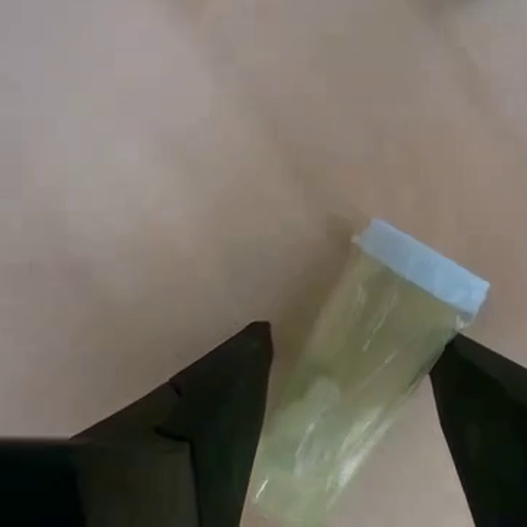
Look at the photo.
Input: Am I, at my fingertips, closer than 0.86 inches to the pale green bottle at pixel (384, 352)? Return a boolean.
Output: true
